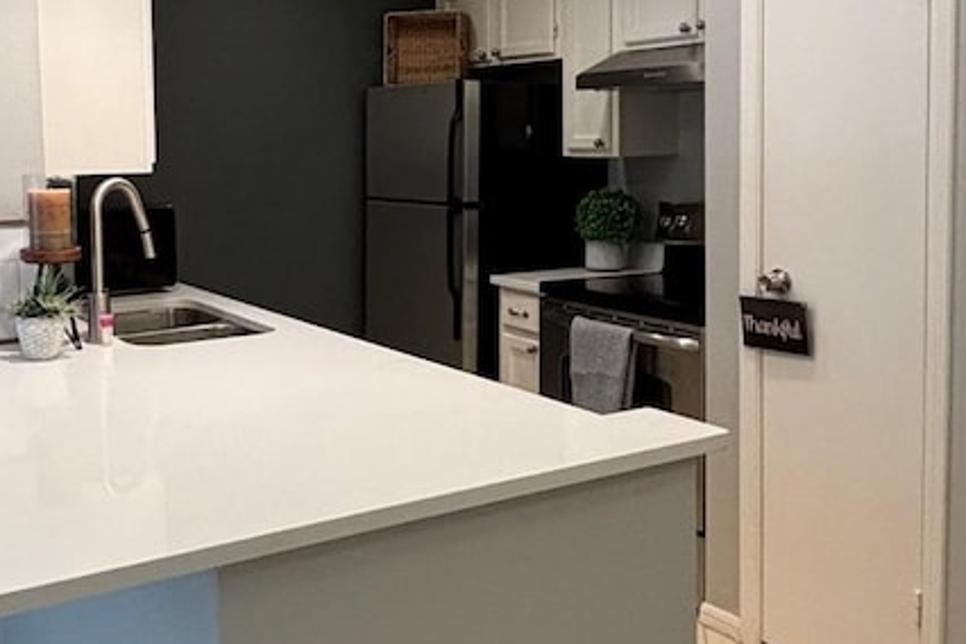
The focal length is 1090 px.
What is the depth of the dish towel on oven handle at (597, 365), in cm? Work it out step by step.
Edge pixels: (602, 321), (602, 415)
Actual span ~ 28.8 cm
Span in the image = 415 - 321 = 94 px
Depth = focal length * actual span / span in the image = 1090 * 28.8 / 94 = 334.0 cm
